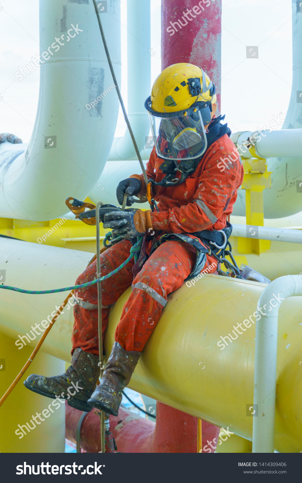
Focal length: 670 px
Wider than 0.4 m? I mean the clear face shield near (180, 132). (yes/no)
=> No.
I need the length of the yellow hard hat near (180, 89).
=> Estimated 0.27 m.
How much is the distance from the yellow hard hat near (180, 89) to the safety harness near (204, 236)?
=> I'd say 0.59 m.
